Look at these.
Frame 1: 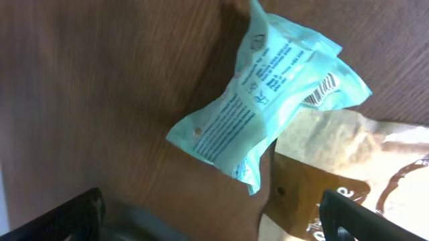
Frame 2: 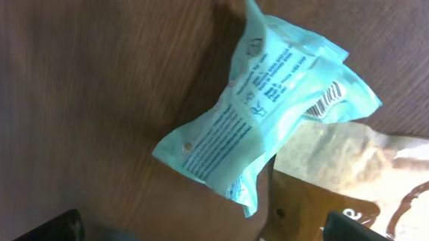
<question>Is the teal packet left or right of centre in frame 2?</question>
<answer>right</answer>
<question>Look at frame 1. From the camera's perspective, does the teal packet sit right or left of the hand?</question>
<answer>right</answer>
